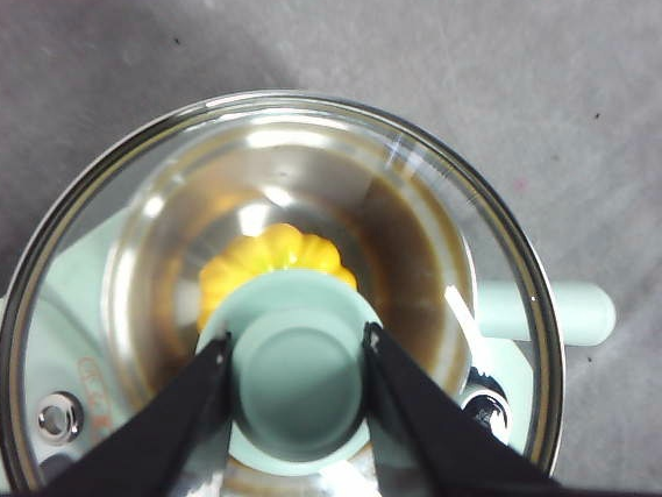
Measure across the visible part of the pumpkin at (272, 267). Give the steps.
True span ≈ 5.0 cm
Edges: (199, 286), (338, 251)
Apparent span = sqrt((338 - 199)^2 + (286 - 251)^2) = 143 px
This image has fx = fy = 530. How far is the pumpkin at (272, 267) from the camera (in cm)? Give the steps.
Depth = focal length * true span / apparent span = 530 * 5.0 / 143 = 18.5 cm
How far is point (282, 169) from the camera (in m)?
0.172
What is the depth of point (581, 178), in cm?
40.6
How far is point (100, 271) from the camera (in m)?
0.157
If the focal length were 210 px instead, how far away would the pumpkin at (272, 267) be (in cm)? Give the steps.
Depth = focal length * true span / apparent span = 210 * 5.0 / 143 = 7.3 cm
